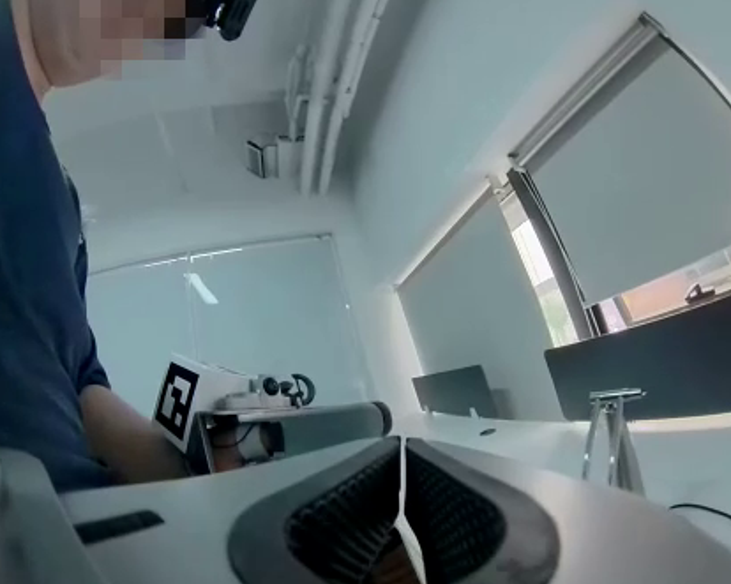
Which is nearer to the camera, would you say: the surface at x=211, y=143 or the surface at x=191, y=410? The nearer one is the surface at x=191, y=410.
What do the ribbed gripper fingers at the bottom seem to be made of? They seem to be made of a black rubber or plastic.
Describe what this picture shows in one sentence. A tilted view of a white room shows a person in a dark blue top at the left, a device with a black-and-white square marker, monitors by windows with shades, and dark ribbed gripper fingers at the bottom.
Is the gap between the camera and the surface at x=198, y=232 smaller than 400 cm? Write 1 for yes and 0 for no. 1
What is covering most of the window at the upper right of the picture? A roller blind
